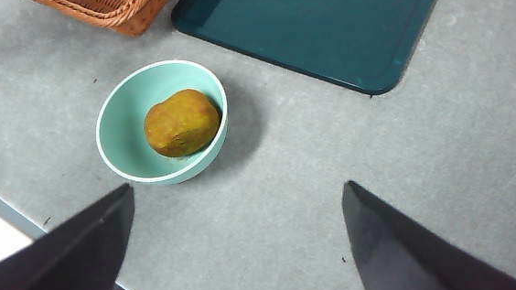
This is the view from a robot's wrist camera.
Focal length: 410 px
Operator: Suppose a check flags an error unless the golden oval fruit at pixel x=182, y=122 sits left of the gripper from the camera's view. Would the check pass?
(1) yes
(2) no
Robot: (1) yes
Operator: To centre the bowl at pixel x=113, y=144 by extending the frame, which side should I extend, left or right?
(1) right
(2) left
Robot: (2) left
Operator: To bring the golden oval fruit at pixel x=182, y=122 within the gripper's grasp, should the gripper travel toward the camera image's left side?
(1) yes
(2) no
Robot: (1) yes
